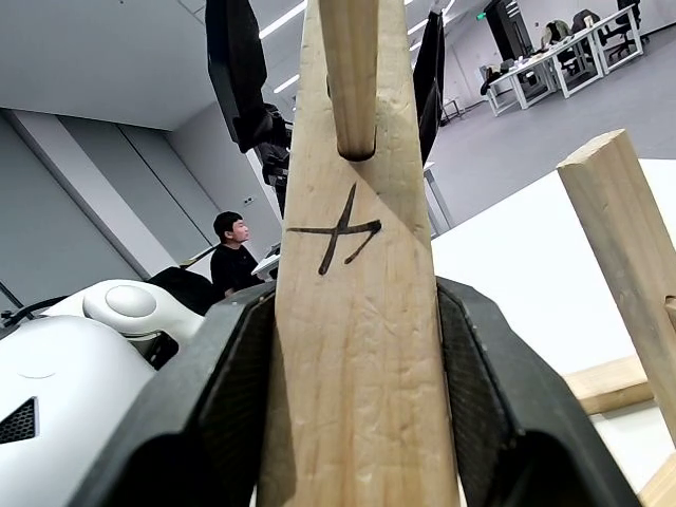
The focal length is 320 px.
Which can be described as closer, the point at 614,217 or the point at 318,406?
the point at 318,406

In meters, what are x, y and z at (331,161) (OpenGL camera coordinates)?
(-0.005, 0.033, -0.097)

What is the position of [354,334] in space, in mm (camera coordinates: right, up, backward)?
(2, -16, -78)

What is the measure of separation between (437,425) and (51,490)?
22.9 centimetres

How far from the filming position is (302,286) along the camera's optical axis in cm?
8.3

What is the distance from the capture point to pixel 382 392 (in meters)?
0.07

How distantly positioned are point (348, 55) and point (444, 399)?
0.259 ft

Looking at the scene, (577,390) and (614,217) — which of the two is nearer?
(614,217)

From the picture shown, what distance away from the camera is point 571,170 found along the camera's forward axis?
6.77 inches

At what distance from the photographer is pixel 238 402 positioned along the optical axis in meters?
0.06

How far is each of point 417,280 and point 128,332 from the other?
290mm

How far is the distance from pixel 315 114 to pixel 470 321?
3.18 inches

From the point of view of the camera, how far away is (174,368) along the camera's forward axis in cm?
5.9

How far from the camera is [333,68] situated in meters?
0.07

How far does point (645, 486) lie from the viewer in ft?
0.67

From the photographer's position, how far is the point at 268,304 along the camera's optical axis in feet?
0.27

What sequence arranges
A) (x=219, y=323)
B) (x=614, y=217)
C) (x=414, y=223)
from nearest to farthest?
(x=219, y=323) → (x=414, y=223) → (x=614, y=217)

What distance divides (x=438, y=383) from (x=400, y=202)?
4.9cm

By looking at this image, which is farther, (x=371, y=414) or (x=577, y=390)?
(x=577, y=390)

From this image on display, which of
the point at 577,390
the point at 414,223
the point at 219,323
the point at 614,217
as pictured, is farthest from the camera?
the point at 577,390

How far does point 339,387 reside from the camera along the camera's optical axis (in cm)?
7.4

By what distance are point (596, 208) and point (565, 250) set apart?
0.40 metres

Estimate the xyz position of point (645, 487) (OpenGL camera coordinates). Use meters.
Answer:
(0.195, -0.143, -0.204)
